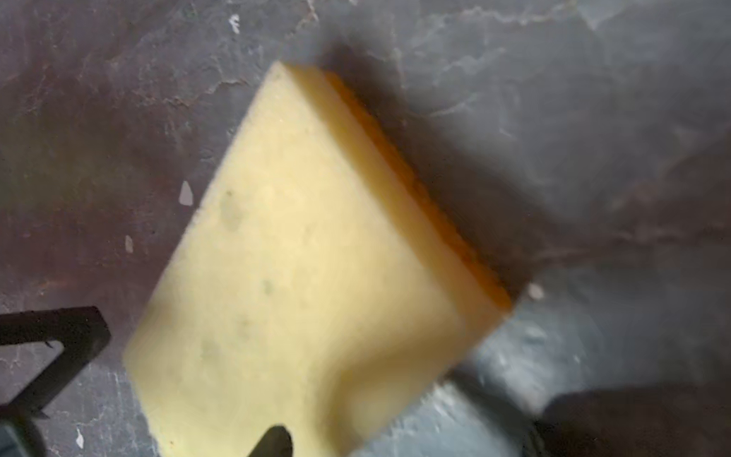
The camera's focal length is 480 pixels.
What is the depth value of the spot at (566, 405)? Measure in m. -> Its depth is about 0.093 meters.
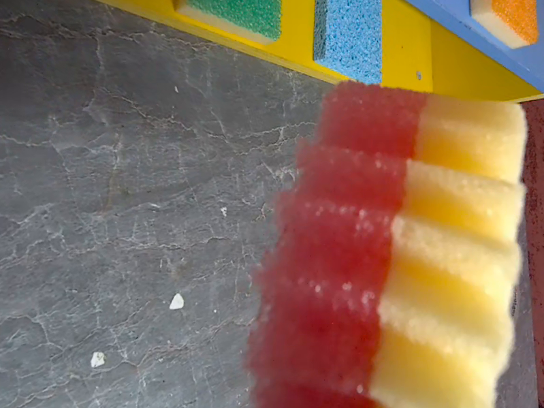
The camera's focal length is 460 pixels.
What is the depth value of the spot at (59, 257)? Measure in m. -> Its depth is about 0.257 meters.
